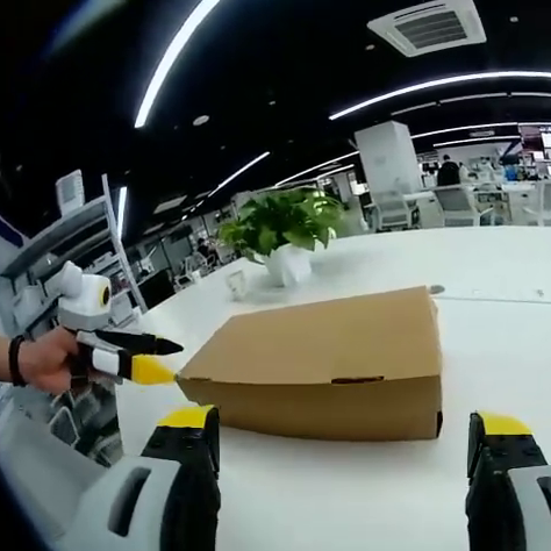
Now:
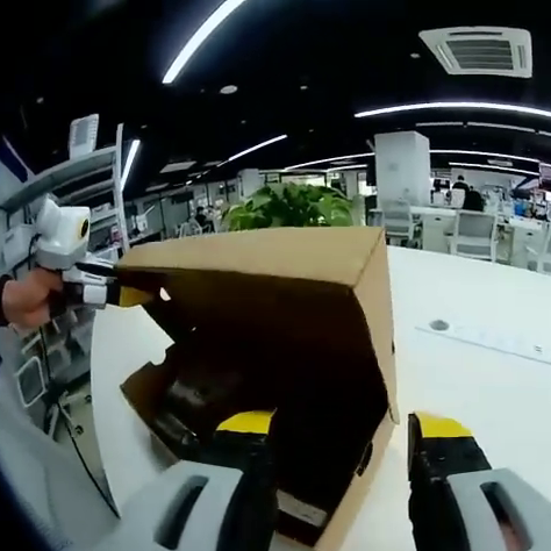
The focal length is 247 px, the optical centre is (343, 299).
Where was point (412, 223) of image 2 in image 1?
[408, 210]
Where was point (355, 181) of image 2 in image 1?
[346, 183]
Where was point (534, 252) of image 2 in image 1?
[532, 212]
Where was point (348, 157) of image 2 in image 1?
[334, 161]
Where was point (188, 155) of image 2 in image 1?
[178, 191]
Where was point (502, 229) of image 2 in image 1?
[499, 198]
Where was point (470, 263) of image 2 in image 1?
[466, 231]
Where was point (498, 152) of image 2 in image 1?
[477, 124]
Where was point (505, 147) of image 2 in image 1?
[483, 116]
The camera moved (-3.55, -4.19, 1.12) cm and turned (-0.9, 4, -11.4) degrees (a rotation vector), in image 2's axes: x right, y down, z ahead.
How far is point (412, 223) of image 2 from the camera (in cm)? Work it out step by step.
In image 1: (408, 210)
Lens distortion: too large to triangulate
Depth by eye ~ 307.2 cm
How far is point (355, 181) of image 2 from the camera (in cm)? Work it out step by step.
In image 1: (346, 183)
Lens distortion: too large to triangulate
Depth by eye ~ 542.8 cm
